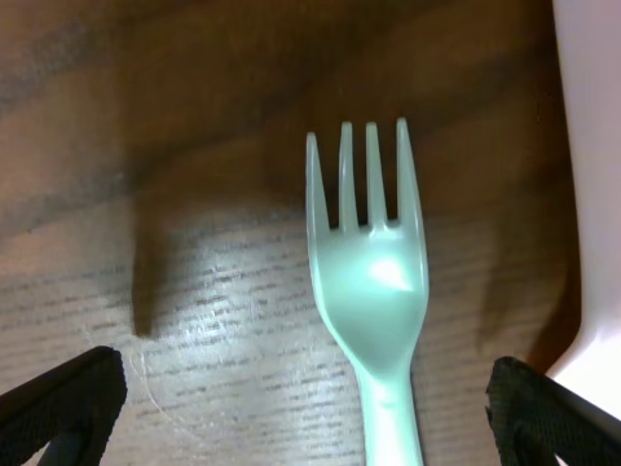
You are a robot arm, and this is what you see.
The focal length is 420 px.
1. My fingers vs the fork handle seen at (391, 432): how far apart, left to right?
24 millimeters to the right
2. So if I just push forward from here, do I pass within 48 millimeters of the pale utensil seen at (615, 33)? Reply YES or NO.
NO
3. how much the gripper must go left-right, up-down and front-back for touching the white plastic fork seen at (368, 259)?
15 millimeters to the right, 26 millimeters up, 11 millimeters forward
4. how far ahead of the gripper tips is the fork handle seen at (391, 432) along its axis
7 millimeters
5. I need the approach-axis distance from the fingertips to the pale utensil seen at (615, 33).
14 millimeters
